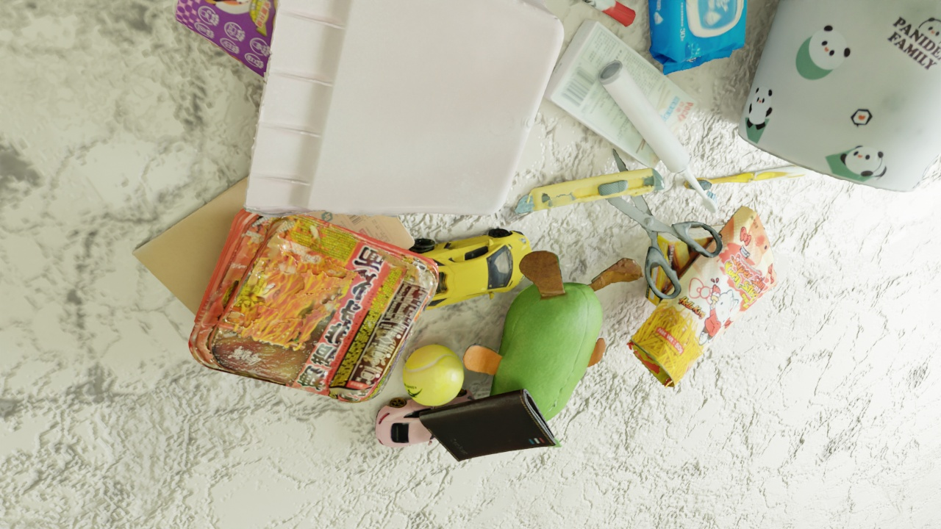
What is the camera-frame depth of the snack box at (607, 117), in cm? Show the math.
Opposite edges: (565, 49), (677, 128)
True span across the view ≈ 13.9 cm
Span in the image = √((677 − 565)² + (128 − 49)²) = 137 px
Focal length ≈ 670 px
Depth = focal length × true span ÷ span in the image = 670 × 13.9 ÷ 137 = 68.0 cm
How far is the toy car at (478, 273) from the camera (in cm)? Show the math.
Opposite edges: (420, 254), (523, 234)
True span across the view ≈ 10.8 cm
Span in the image = √((523 − 420)² + (254 − 234)²) = 105 px
Depth = focal length × true span ÷ span in the image = 670 × 10.8 ÷ 105 = 68.9 cm
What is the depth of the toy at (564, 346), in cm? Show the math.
Opposite edges: (634, 260), (540, 413)
True span across the view ≈ 19.8 cm
Span in the image = √((634 − 540)² + (413 − 260)²) = 180 px
Depth = focal length × true span ÷ span in the image = 670 × 19.8 ÷ 180 = 73.7 cm
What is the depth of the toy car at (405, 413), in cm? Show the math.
Opposite edges: (379, 410), (471, 399)
True span across the view ≈ 10.4 cm
Span in the image = √((471 − 379)² + (410 − 399)²) = 93 px
Depth = focal length × true span ÷ span in the image = 670 × 10.4 ÷ 93 = 74.9 cm
